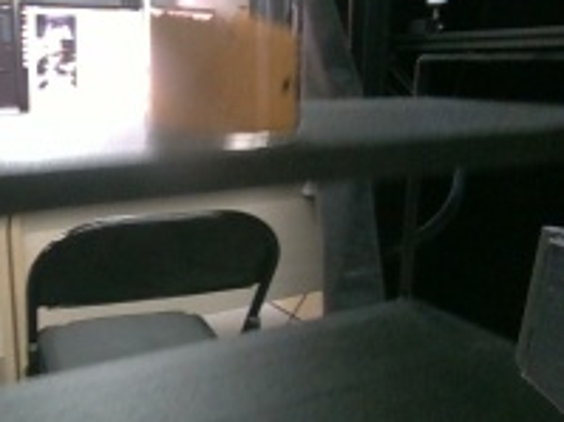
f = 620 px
camera proximity the point at (x=55, y=318) vs the point at (x=287, y=205): The point at (x=55, y=318)
3D distance between the point at (x=154, y=327) and the point at (x=463, y=191): 2.8 ft
estimated depth of the point at (x=191, y=233): 3.4 ft
the point at (x=154, y=327) vs the point at (x=318, y=24) nearer: The point at (x=154, y=327)
more distant of the point at (x=52, y=346) / the point at (x=463, y=191): The point at (x=463, y=191)
